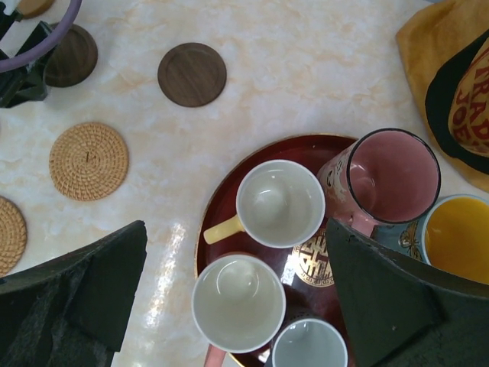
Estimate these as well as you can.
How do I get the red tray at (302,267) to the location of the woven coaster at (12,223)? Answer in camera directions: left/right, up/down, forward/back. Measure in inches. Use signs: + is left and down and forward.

13.8, -2.2, -0.4

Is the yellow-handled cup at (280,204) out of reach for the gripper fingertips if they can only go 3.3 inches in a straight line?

yes

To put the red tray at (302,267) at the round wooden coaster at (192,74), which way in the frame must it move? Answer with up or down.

up

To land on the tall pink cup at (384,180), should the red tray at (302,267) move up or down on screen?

up

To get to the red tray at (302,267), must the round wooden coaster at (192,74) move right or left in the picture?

right

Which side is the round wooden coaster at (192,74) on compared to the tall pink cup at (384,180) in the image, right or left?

left

